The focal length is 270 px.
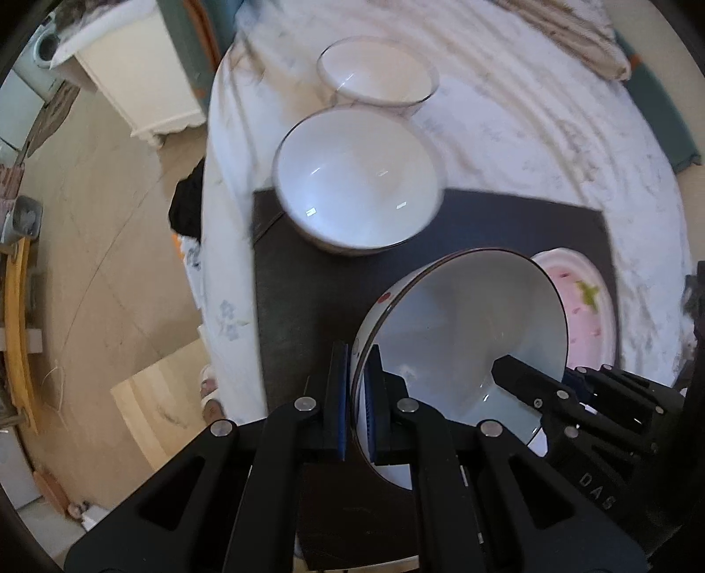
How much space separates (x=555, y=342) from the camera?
11.2cm

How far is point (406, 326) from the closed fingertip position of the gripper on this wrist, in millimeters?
30

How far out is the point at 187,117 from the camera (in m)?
0.553

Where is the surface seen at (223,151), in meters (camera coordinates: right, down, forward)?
(-0.121, -0.122, 0.209)

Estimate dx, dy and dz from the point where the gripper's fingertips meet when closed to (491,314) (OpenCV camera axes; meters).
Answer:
(0.073, -0.018, 0.000)

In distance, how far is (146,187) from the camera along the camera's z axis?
0.634 m

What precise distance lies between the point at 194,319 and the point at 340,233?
601 millimetres

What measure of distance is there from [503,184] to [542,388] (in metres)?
0.237

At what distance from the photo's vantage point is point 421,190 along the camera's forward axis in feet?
0.599

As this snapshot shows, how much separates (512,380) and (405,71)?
0.964 ft

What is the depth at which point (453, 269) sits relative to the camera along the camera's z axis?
12.3 cm

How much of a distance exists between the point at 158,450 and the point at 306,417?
27.58 inches

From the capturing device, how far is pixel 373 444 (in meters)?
0.067

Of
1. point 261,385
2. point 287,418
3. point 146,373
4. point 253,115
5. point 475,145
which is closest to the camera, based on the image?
point 287,418

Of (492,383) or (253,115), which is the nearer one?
(492,383)

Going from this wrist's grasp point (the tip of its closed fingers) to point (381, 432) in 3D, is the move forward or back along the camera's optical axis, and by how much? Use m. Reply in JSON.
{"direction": "back", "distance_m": 0.062}

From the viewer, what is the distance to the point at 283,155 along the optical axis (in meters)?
0.160

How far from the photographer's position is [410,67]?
21.3 cm

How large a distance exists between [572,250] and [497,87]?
0.838ft

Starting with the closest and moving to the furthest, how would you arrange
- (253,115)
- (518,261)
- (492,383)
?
(518,261) < (492,383) < (253,115)

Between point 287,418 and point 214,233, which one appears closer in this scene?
point 287,418

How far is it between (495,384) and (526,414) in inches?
1.11

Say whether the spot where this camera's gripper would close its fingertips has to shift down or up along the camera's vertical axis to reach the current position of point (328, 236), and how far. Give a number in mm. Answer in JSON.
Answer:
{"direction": "up", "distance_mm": 62}

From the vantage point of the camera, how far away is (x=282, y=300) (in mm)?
205

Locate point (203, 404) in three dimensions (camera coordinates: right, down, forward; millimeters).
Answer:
(-264, 213, 388)

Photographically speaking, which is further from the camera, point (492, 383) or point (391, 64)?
point (391, 64)

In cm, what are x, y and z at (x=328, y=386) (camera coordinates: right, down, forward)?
(-0.8, 3.4, 8.6)
